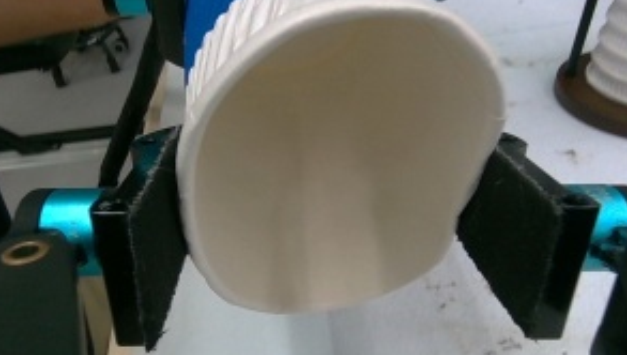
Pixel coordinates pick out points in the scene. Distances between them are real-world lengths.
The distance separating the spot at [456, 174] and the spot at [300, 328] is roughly 0.134 meters.
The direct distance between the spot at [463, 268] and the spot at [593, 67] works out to 0.192 meters.
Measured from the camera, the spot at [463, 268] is 0.230 meters away.
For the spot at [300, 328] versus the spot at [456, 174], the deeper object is the spot at [300, 328].
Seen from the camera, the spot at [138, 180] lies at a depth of 0.079 meters.
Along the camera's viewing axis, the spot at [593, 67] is 0.325 meters out.
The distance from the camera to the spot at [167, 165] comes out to 0.086 meters.
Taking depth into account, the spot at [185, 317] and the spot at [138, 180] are 0.157 meters apart.
